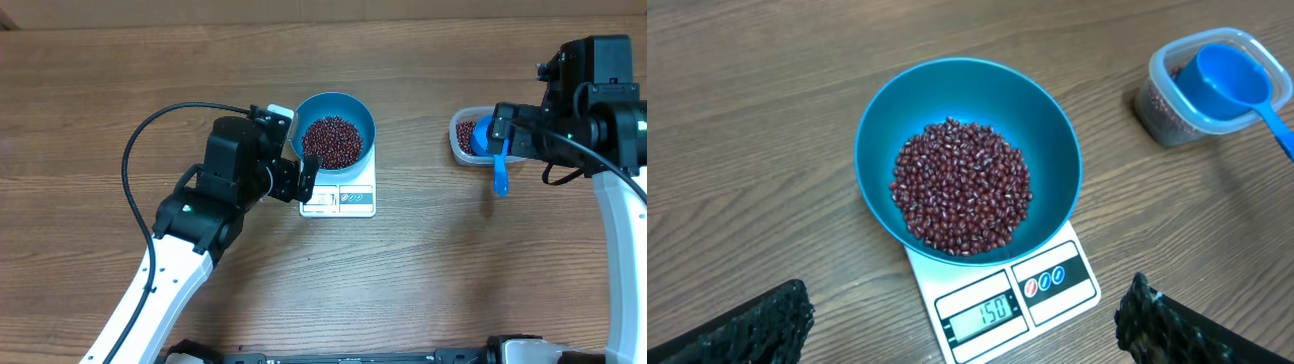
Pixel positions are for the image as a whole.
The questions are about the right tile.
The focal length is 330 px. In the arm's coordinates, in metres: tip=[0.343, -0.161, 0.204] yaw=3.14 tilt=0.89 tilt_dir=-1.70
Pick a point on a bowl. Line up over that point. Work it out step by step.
Bowl: pixel (1057, 161)
Spot straight below the gripper: (933, 320)
Offset right in the image ~ 0.093 m
Offset up in the image ~ 0.120 m
Image right, in the arm's axes = (cos(yaw), sin(yaw)) = (cos(3.14), sin(3.14)) = (-1.000, 0.002)
Image up, in the arm's axes = (-sin(yaw), cos(yaw)) = (-0.002, -1.000)
Move = offset right * image right + offset up * image up = 0.093 * (-1.000, 0.002) + 0.120 * (-0.002, -1.000) = (-0.093, -0.120) m
Target = tip + move = (0.343, -0.161) + (-0.093, -0.120) = (0.250, -0.281) m
Distance to move = sqrt((-0.093)**2 + (-0.120)**2) = 0.152 m
Lined up before the move (within 0.02 m)? 0.152 >= 0.02, so no
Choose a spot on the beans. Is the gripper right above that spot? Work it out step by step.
Beans: pixel (961, 186)
Spot straight below the gripper: (933, 320)
Offset right in the image ~ 0.016 m
Offset up in the image ~ 0.101 m
Image right, in the arm's axes = (cos(yaw), sin(yaw)) = (cos(3.14), sin(3.14)) = (-1.000, 0.002)
Image up, in the arm's axes = (-sin(yaw), cos(yaw)) = (-0.002, -1.000)
Move = offset right * image right + offset up * image up = 0.016 * (-1.000, 0.002) + 0.101 * (-0.002, -1.000) = (-0.016, -0.101) m
Target = tip + move = (0.343, -0.161) + (-0.016, -0.101) = (0.327, -0.262) m
Distance to move = sqrt((-0.016)**2 + (-0.101)**2) = 0.102 m
Lined up (within 0.02 m)? 0.102 >= 0.02, so no
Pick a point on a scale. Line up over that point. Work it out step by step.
Scale: pixel (1052, 278)
Spot straight below the gripper: (933, 320)
Offset right in the image ~ 0.105 m
Offset up in the image ~ 0.035 m
Image right, in the arm's axes = (cos(yaw), sin(yaw)) = (cos(3.14), sin(3.14)) = (-1.000, 0.002)
Image up, in the arm's axes = (-sin(yaw), cos(yaw)) = (-0.002, -1.000)
Move = offset right * image right + offset up * image up = 0.105 * (-1.000, 0.002) + 0.035 * (-0.002, -1.000) = (-0.105, -0.035) m
Target = tip + move = (0.343, -0.161) + (-0.105, -0.035) = (0.238, -0.196) m
Distance to move = sqrt((-0.105)**2 + (-0.035)**2) = 0.111 m
Lined up before the move (within 0.02 m)? 0.111 >= 0.02, so no
